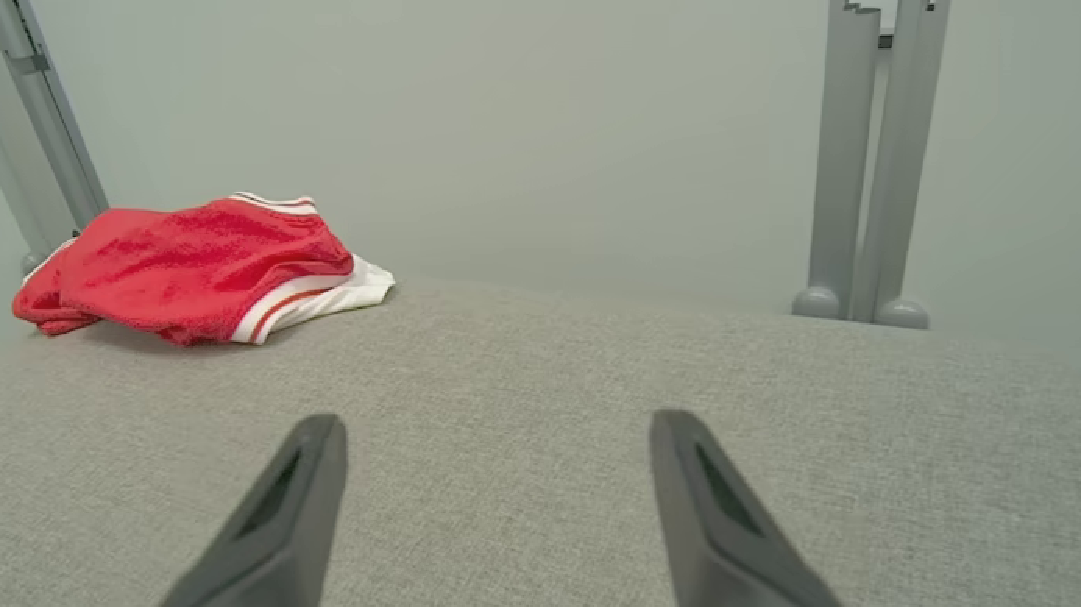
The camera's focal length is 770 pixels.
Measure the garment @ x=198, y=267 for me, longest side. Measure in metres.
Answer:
Roughly 0.253m at its longest.
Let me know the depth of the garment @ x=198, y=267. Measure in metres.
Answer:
It's 0.495m away.
